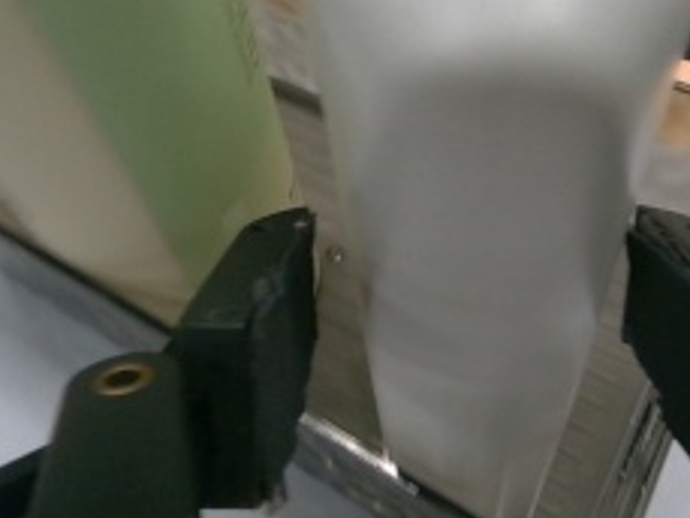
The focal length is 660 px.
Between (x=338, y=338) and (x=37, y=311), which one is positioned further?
(x=37, y=311)

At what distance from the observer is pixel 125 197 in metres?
0.162

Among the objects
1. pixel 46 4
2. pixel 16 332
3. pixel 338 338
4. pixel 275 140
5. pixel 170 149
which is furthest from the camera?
pixel 16 332

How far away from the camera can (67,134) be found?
0.145m

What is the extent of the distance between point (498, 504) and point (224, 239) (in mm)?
99

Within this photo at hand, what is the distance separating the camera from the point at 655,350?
0.291ft

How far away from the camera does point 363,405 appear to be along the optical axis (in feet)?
0.769

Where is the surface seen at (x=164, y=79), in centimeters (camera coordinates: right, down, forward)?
(-3.9, -3.9, 14.4)

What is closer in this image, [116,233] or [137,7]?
[137,7]

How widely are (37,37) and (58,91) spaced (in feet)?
0.042

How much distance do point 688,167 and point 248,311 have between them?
201 millimetres

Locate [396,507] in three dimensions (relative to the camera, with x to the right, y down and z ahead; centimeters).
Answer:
(1.4, 6.6, 17.9)

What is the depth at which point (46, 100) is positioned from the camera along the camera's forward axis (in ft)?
0.452

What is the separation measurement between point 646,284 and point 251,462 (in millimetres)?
58

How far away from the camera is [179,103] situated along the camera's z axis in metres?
0.150

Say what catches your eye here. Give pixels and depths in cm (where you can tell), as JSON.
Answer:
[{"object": "white bottle", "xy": [501, 161]}, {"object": "green bottle", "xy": [79, 52], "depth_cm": 13.0}]

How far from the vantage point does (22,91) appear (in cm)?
13.6

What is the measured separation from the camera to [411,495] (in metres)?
0.150
